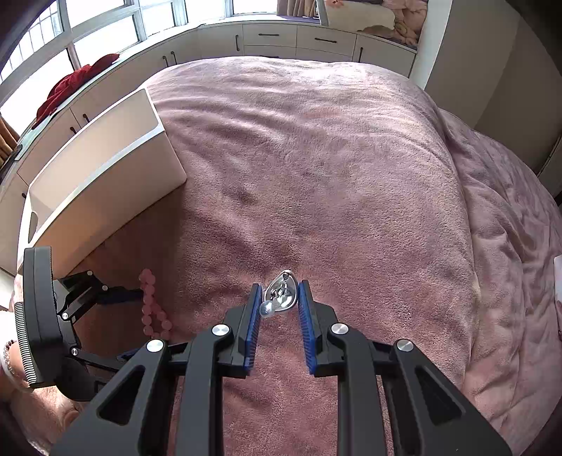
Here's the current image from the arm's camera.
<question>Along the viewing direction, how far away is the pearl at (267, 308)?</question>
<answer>About 11.0 cm</answer>
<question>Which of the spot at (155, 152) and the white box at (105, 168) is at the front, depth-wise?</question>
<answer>The white box at (105, 168)</answer>
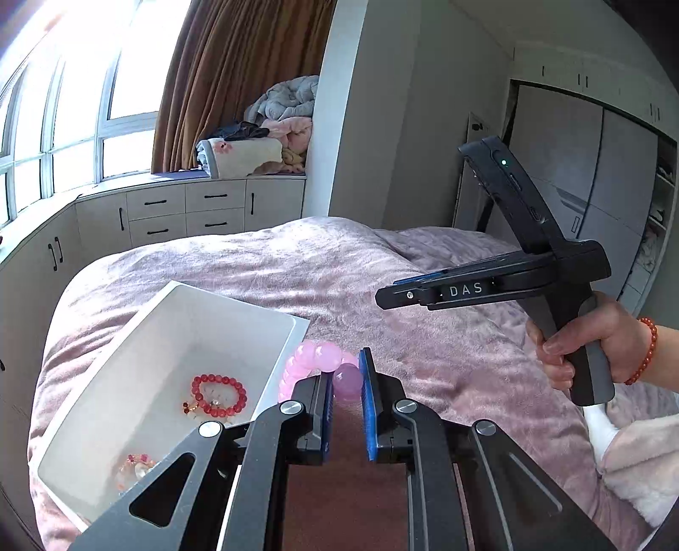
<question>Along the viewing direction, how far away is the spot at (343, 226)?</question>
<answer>About 67.3 cm</answer>
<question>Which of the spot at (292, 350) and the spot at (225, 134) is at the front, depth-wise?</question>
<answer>The spot at (292, 350)</answer>
